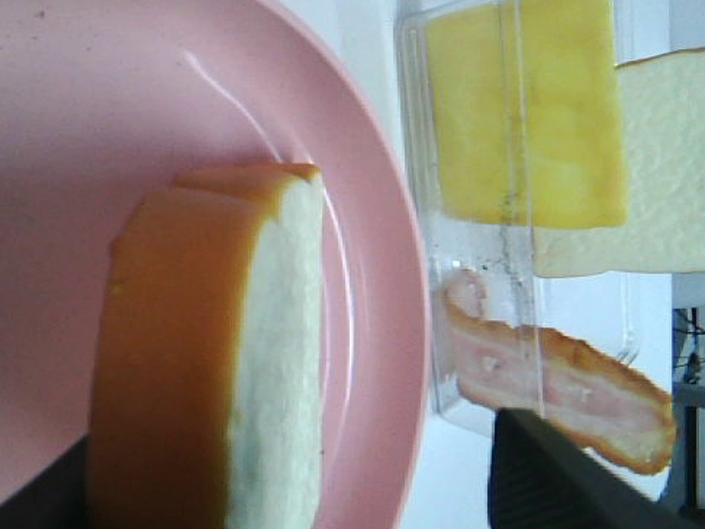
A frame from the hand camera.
> State the lateral offset of the bacon near (615, 415) with respect to the gripper tips.
right 4.3 in
> How far is it, along the gripper's heading, from the fingertips to the bacon near (615, 415)?
4.7 in
